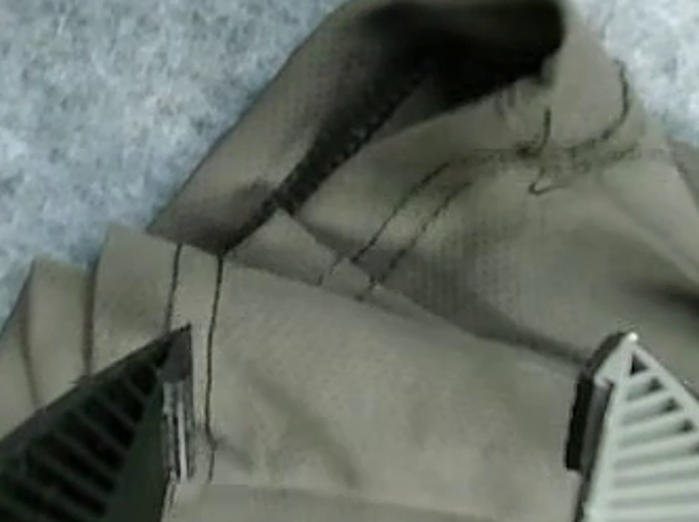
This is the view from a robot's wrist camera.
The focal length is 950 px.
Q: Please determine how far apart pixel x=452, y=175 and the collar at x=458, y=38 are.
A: 1.9 cm
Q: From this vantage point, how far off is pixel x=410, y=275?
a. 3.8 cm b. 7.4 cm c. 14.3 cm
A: c.
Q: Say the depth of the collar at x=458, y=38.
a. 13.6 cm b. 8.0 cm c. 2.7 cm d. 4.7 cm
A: a.
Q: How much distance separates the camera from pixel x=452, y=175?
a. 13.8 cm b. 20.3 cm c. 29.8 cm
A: a.
